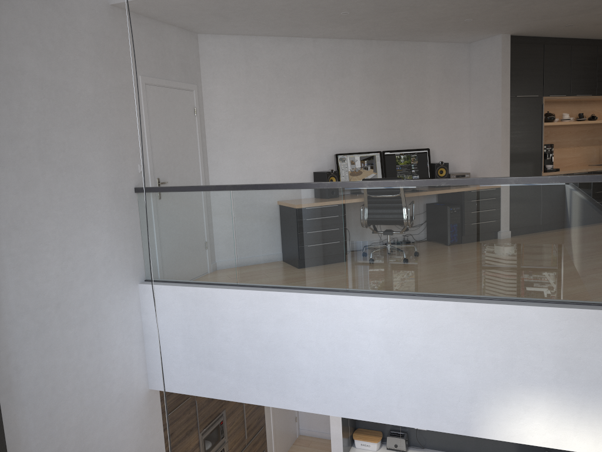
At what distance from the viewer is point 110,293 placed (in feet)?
15.0

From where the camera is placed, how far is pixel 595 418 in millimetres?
3615

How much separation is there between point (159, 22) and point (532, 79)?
4.93 m

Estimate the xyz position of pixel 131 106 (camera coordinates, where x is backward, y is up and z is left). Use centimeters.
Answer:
(-481, 110, 156)

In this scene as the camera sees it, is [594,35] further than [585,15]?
Yes

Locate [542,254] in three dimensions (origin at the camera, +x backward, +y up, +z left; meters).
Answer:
(-3.67, -0.20, -1.70)

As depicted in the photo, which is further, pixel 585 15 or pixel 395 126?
pixel 395 126

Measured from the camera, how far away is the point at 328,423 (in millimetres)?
8503

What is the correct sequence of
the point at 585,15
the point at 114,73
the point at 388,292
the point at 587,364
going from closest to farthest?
1. the point at 587,364
2. the point at 388,292
3. the point at 114,73
4. the point at 585,15

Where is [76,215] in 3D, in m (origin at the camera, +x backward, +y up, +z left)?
(-4.20, 0.08, 1.81)

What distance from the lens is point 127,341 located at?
4.77m

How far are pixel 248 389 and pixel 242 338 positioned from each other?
475 mm

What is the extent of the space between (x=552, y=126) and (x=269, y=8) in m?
5.29

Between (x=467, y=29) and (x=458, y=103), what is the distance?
3.93 feet

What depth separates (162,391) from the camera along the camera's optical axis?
17.3ft

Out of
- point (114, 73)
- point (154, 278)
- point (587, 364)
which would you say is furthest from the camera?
point (154, 278)

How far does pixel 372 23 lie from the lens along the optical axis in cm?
580

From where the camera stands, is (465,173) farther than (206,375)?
Yes

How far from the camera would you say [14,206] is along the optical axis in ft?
12.1

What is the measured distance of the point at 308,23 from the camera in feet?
18.5

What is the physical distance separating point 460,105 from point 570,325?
4.49 metres

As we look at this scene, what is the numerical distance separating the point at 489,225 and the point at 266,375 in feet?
7.42

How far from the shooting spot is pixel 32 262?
150 inches
